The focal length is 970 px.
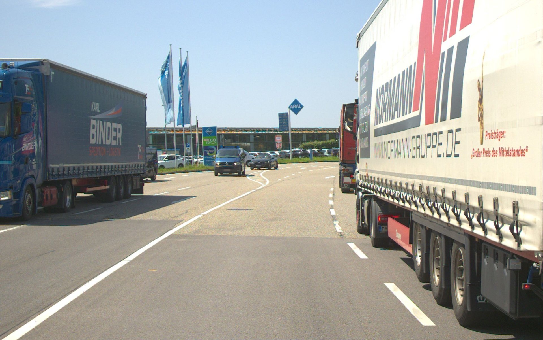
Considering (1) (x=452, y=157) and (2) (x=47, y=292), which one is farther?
(2) (x=47, y=292)

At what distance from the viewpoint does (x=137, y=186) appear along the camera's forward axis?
116 ft

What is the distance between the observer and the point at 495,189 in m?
7.04

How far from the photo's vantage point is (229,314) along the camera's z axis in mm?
9674

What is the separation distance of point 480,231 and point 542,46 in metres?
2.37

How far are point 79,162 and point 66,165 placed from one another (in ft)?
4.13

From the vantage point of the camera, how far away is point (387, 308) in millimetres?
10006

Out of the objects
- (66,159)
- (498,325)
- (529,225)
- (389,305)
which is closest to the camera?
(529,225)

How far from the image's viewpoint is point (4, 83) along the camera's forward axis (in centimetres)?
2248

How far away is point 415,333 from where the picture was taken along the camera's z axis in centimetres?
861

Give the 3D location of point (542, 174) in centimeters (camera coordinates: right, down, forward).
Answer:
(157, 5, 558)

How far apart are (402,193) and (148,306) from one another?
4143 millimetres

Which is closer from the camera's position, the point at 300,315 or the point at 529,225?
the point at 529,225

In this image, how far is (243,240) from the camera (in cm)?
1857

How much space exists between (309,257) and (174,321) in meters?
6.27

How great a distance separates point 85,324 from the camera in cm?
897

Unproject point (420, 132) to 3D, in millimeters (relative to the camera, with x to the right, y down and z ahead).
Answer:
(1705, -381, 10978)

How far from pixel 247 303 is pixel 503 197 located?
14.4ft

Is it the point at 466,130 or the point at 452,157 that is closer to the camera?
the point at 466,130

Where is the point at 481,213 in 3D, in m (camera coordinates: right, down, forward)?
(1.70, 0.37, 7.80)

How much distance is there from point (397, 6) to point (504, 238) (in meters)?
7.39

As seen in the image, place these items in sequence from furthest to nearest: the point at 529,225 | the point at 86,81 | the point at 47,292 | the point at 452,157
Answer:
1. the point at 86,81
2. the point at 47,292
3. the point at 452,157
4. the point at 529,225

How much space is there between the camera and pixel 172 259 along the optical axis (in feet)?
48.8
